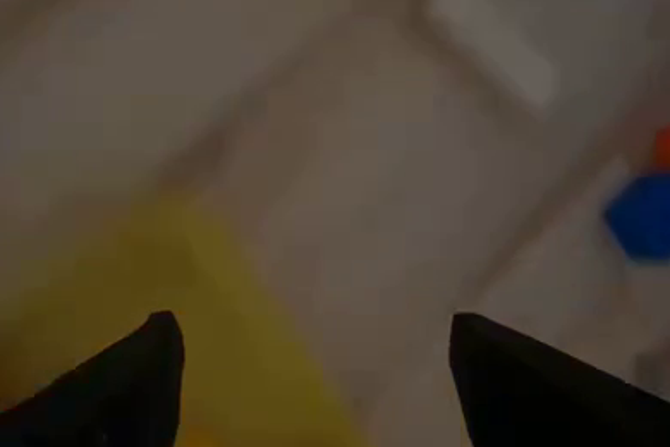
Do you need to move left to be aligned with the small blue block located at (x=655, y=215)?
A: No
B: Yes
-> A
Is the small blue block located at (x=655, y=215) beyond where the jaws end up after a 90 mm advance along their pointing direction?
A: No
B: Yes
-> B
